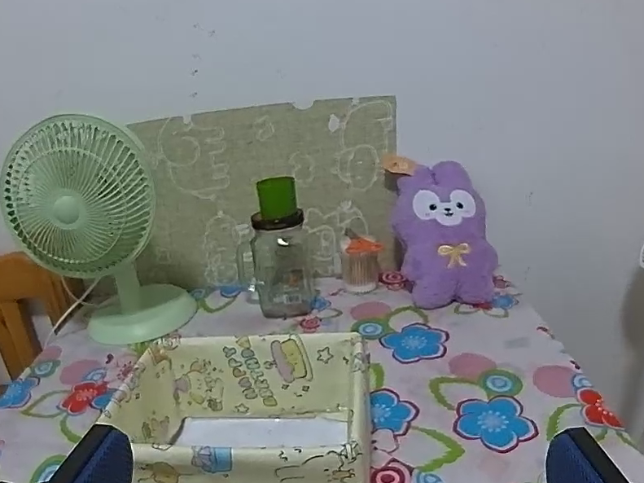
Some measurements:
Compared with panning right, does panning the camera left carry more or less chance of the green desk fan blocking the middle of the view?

More.

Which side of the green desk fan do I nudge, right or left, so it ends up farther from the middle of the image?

Right.

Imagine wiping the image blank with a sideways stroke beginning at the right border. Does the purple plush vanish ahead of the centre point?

Yes.

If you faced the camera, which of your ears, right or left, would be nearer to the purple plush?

Left.

